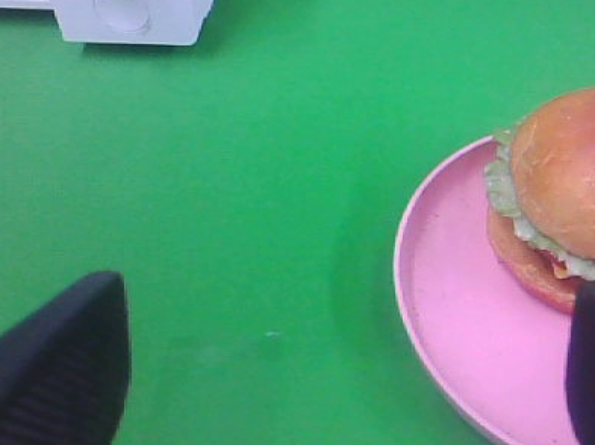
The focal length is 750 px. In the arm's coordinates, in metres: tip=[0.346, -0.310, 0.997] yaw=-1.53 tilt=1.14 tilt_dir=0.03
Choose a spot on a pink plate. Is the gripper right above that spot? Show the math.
Pink plate: at (476, 344)
Spot straight below the gripper: below the image
Offset right in the image: about 0.070 m
Offset up in the image: about 0.124 m
Image right, in the arm's axes = (cos(yaw), sin(yaw)) = (cos(-1.53), sin(-1.53)) = (0.041, -0.999)
Image up, in the arm's axes = (-sin(yaw), cos(yaw)) = (0.999, 0.041)
Move = offset right * image right + offset up * image up = 0.070 * (0.041, -0.999) + 0.124 * (0.999, 0.041) = (0.127, -0.065) m
Goal = tip + move = (0.346, -0.310) + (0.127, -0.065) = (0.473, -0.375) m
Length of the move = sqrt(0.127^2 + (-0.065)^2) = 0.143 m
Lined up (within 0.02 m)? 0.143 >= 0.02, so no
